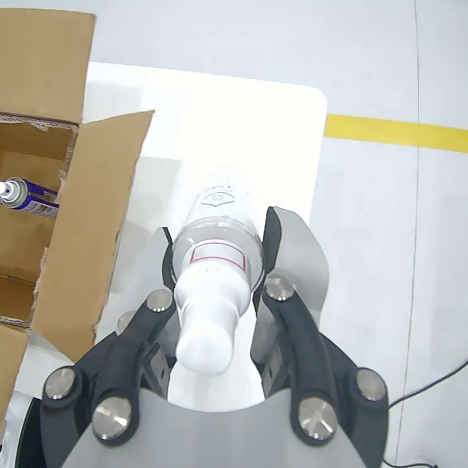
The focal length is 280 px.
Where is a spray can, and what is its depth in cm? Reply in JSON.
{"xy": [16, 193], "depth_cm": 36.8}
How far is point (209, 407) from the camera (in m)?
0.403
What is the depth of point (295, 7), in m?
1.182
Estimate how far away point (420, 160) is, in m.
0.963
